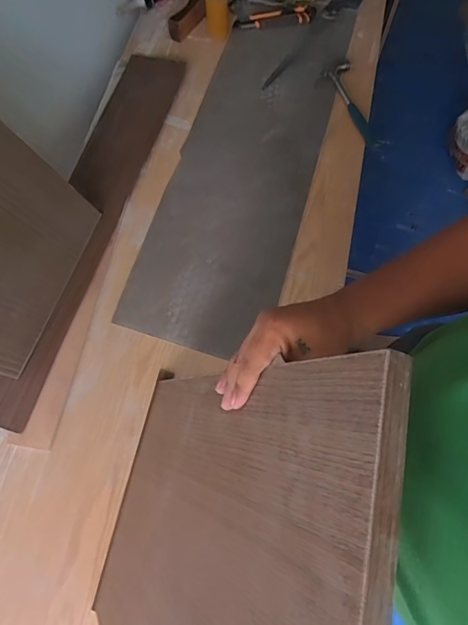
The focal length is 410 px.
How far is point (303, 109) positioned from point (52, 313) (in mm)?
692

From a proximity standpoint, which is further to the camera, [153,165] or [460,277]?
[153,165]

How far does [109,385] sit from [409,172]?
4.460 ft

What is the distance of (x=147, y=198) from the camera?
2.881ft

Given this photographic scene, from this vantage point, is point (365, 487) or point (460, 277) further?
point (460, 277)

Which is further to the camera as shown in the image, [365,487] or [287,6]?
[287,6]

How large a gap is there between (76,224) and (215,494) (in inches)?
22.68

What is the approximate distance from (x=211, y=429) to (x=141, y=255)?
461 mm

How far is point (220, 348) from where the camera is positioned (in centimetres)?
75.2

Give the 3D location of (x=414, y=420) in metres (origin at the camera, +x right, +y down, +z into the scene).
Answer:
(0.133, 0.080, 0.298)

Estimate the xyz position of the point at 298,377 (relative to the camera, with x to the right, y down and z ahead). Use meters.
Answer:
(0.052, 0.052, 0.326)

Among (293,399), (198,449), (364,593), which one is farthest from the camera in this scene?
(198,449)

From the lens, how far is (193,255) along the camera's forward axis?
2.632 feet

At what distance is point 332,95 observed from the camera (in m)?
0.919

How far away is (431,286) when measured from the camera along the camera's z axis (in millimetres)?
345

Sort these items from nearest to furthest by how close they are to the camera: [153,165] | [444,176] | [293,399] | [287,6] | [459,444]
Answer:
[459,444]
[293,399]
[153,165]
[287,6]
[444,176]

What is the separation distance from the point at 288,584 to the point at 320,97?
3.109 ft

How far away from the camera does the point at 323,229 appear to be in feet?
2.744

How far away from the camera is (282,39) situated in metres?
0.969

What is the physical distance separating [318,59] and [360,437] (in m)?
0.992

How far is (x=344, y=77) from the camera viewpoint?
37.13 inches

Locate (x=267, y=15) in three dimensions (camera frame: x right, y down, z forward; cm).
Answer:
(8.5, -74.6, 99.5)

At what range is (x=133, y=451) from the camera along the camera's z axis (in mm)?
702
